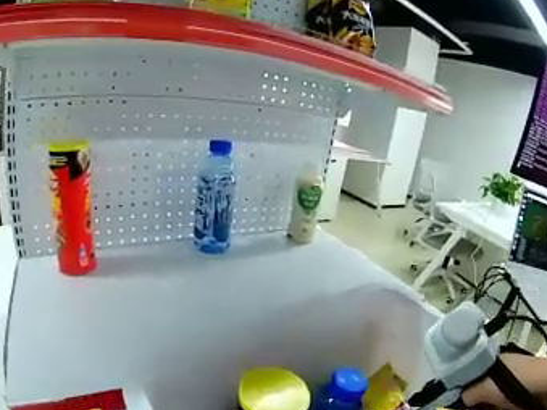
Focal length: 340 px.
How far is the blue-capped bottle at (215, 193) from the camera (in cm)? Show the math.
Real size ~ 20.9 cm
Opposite edges: (210, 253), (220, 139)
Size in pixels = sqrt((220 - 210)**2 + (253 - 139)**2) = 114 px
Distance = focal length * real size / size in pixels = 340 * 20.9 / 114 = 62.3 cm
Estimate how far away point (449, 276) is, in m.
2.63
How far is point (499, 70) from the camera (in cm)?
361.4
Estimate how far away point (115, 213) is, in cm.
59.0
